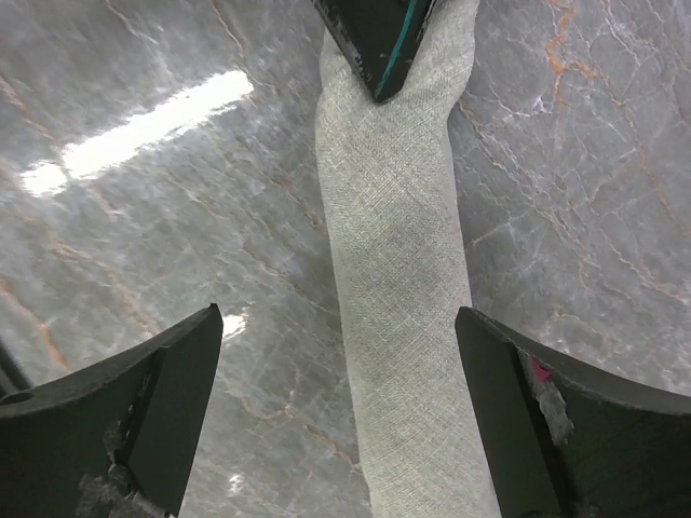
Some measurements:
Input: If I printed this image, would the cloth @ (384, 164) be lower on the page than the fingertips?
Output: no
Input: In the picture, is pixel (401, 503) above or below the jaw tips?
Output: below
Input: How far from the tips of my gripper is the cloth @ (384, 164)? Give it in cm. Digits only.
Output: 7
